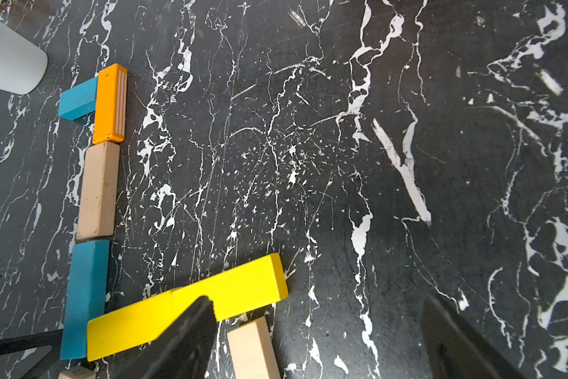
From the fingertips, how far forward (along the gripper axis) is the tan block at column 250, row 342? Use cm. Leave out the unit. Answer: 4.3
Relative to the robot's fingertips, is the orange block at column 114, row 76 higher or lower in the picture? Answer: higher
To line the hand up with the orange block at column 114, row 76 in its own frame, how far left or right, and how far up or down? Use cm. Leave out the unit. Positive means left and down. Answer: (23.4, -4.1)
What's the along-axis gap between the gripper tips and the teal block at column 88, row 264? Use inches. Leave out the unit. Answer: 4.1
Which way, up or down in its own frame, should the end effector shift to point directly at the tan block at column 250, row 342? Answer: down
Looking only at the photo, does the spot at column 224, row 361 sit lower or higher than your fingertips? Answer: lower
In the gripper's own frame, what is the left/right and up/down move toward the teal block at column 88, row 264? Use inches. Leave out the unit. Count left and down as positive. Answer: (8.3, 3.7)
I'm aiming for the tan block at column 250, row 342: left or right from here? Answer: left
